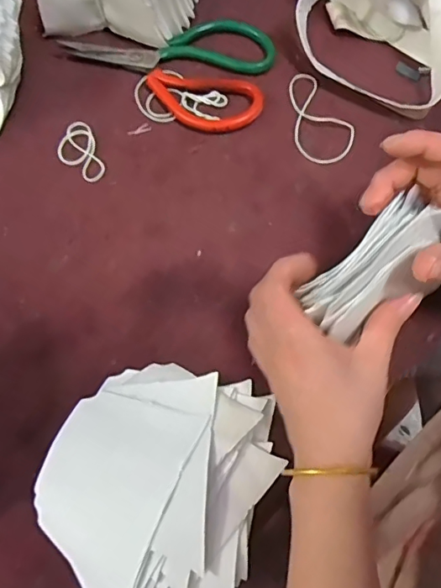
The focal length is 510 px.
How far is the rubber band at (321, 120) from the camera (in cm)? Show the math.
Opposite edges: (289, 82), (347, 155)
Real size: about 8.0 cm
Size in the image = sqrt((347 - 289)^2 + (155 - 82)^2) = 93 px
Depth = focal length * real size / size in the image = 510 * 8.0 / 93 = 43.9 cm
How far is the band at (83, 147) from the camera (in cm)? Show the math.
Opposite edges: (71, 123), (93, 183)
Real size: about 5.3 cm
Size in the image = sqrt((93 - 71)^2 + (183 - 123)^2) = 64 px
Depth = focal length * real size / size in the image = 510 * 5.3 / 64 = 42.2 cm
